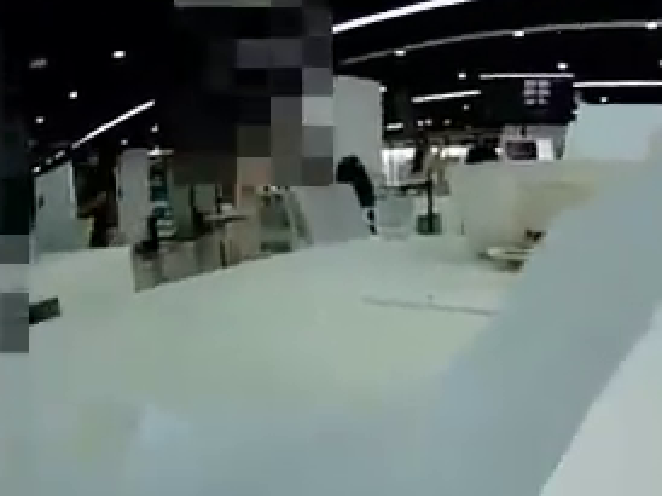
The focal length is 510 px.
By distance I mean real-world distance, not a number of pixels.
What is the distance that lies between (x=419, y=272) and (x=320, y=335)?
0.292 meters

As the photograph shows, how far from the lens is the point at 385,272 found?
719 millimetres

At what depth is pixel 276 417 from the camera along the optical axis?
11.05 inches

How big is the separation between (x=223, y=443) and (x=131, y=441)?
0.063 m

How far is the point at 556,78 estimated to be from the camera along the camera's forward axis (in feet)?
9.508

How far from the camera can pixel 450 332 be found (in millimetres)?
401

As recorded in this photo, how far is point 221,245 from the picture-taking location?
5495 millimetres

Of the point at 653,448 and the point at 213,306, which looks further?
the point at 213,306

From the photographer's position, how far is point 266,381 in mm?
342

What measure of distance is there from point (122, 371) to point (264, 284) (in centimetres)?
34.4

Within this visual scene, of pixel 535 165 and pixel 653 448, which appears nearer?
pixel 653 448

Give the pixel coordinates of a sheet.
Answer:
[576, 323]

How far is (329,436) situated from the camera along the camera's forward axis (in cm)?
24.7

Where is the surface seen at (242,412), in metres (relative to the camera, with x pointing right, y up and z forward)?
(-0.056, -0.094, 0.292)

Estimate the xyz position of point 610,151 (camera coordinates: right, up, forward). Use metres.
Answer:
(0.507, 0.199, 0.846)

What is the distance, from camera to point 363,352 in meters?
0.379

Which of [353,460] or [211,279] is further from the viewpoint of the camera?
[211,279]

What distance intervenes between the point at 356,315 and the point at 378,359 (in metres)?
0.137
